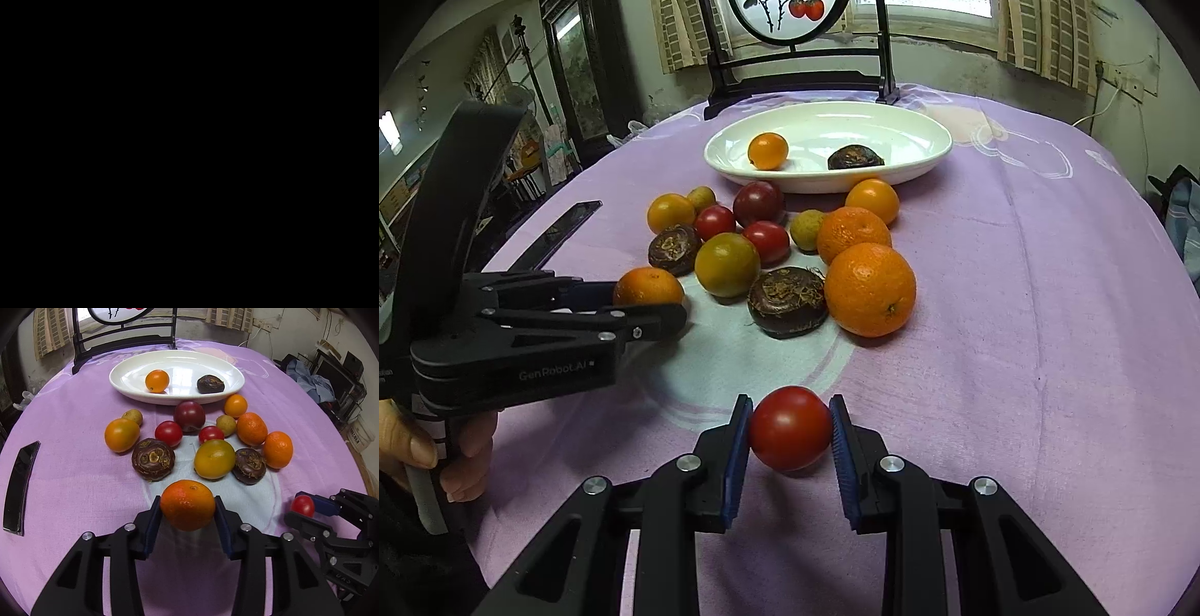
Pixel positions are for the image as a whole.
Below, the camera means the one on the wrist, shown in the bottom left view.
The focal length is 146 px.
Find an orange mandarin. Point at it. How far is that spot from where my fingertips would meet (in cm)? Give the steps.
Where the fingertips would meet: pixel (186, 501), depth ≈ 13.1 cm
Orange mandarin: pixel (188, 504), depth ≈ 9.7 cm
Forward = object depth - fingertip depth = 9.7 - 13.1 = -3.4 cm
Right of the fingertips ≈ 0.1 cm
Down from the fingertips ≈ -0.7 cm
Distance = sqrt(forward^2 + right^2 + down^2) = sqrt((-3.4)^2 + 0.1^2 + (-0.7)^2) = 3.5 cm
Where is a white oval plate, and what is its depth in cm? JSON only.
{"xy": [133, 367], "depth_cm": 25.6}
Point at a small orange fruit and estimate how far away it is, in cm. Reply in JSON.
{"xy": [157, 380], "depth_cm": 19.0}
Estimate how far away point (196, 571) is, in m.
0.099
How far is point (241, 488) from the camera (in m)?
0.146
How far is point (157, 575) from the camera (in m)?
0.094
